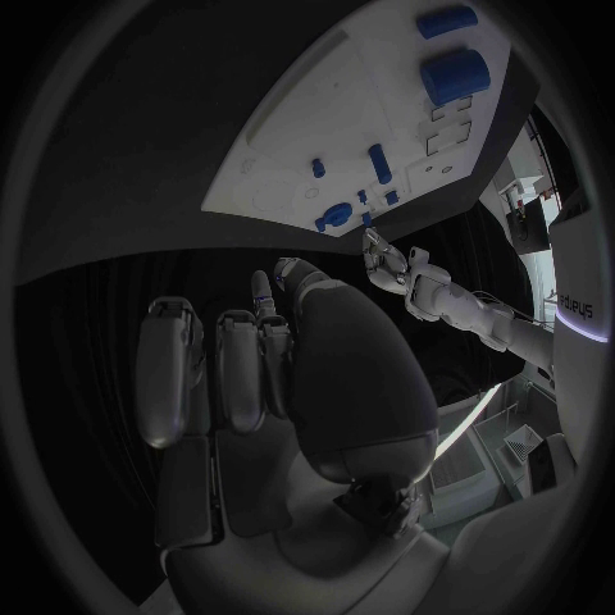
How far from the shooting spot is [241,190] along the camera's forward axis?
0.633 feet

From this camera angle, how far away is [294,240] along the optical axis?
1.434 feet

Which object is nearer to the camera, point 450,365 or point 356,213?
point 356,213

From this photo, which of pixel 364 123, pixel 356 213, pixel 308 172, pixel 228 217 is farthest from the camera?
pixel 356 213

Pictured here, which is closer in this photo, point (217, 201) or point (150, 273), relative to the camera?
point (217, 201)

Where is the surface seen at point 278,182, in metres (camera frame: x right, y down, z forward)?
(-0.033, -0.131, 0.203)

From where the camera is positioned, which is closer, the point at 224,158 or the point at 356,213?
the point at 224,158

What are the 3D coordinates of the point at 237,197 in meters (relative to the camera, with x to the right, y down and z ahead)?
(-0.089, -0.118, 0.205)

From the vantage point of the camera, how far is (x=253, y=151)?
0.145 meters

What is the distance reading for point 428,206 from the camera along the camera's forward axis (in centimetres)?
40.6

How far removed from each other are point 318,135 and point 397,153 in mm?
140

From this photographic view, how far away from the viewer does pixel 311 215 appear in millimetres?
320

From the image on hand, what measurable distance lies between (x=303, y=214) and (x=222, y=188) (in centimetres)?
16.3

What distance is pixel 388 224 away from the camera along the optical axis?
1.680 feet

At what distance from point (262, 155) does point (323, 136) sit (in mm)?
66

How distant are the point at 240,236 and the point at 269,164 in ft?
0.574

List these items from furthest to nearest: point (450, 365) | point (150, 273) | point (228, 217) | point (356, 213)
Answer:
point (450, 365), point (150, 273), point (356, 213), point (228, 217)

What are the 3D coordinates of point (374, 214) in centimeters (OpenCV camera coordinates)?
(18.2, -18.8, 39.3)

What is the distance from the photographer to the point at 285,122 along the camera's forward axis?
111mm

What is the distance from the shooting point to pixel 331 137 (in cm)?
13.7

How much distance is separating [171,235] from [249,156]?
173 mm

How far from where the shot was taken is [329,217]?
1.050 feet

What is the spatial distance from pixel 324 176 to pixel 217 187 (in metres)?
0.141
